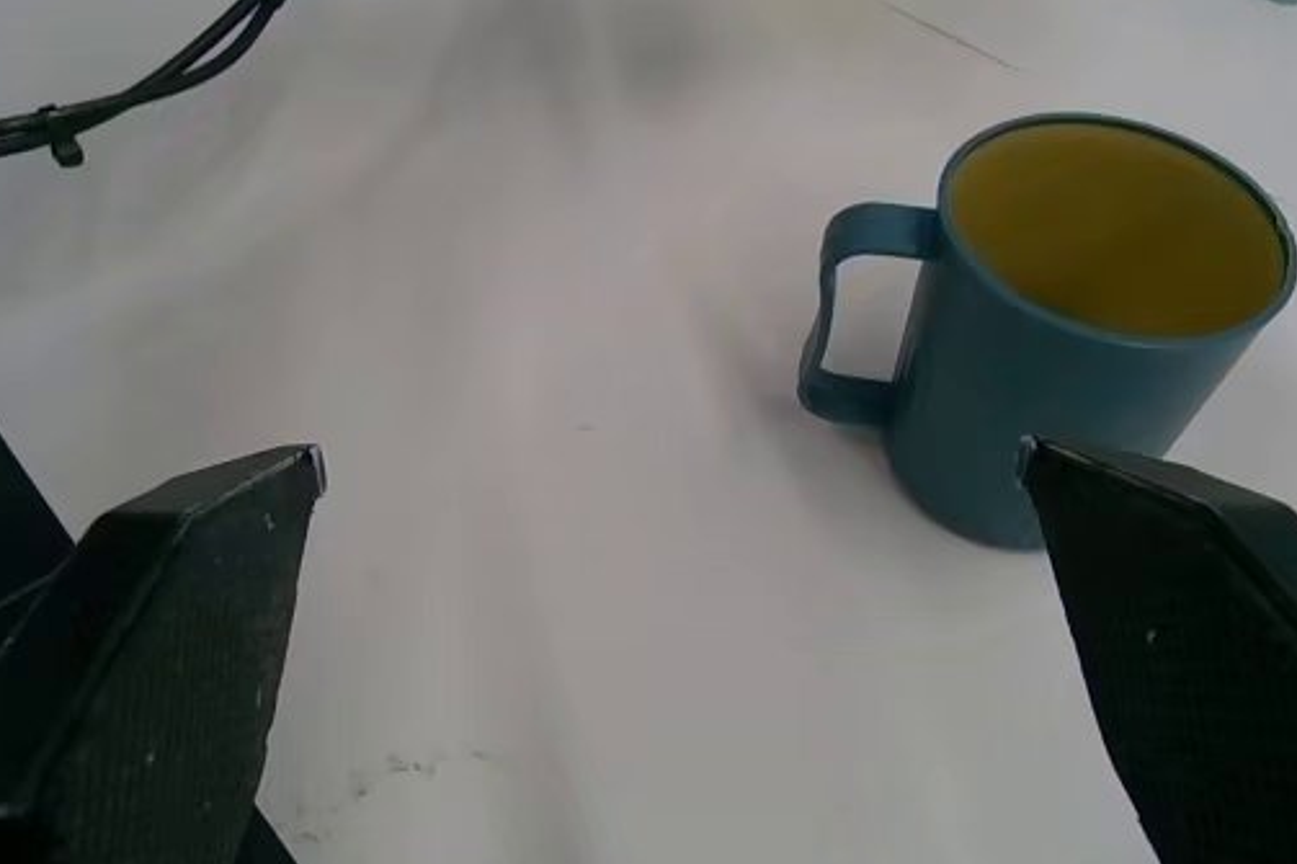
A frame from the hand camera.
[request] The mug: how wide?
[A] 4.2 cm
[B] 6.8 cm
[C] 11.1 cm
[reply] C
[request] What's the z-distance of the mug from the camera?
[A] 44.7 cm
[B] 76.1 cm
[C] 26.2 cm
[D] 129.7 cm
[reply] C
